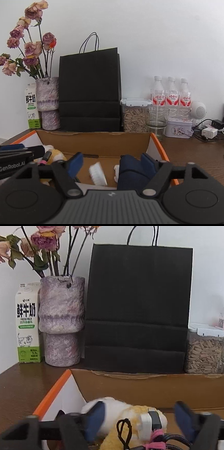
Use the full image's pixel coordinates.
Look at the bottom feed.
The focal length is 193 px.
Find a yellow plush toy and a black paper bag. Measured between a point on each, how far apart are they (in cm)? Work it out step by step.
Yellow plush toy: at (116, 443), depth ≈ 17.7 cm
Black paper bag: at (139, 308), depth ≈ 45.8 cm
Gap across the image ≈ 20.3 cm
Depth gap = 45.8 − 17.7 = 28.1 cm
Distance = √(gap across the image² + depth gap²) = √(20.3² + 28.1²) = 34.7 cm
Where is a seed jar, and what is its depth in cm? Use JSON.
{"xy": [205, 349], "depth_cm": 48.9}
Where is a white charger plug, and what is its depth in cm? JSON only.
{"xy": [146, 426], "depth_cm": 17.3}
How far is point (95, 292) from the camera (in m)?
0.447
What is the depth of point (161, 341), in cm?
47.7
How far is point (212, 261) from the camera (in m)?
0.522
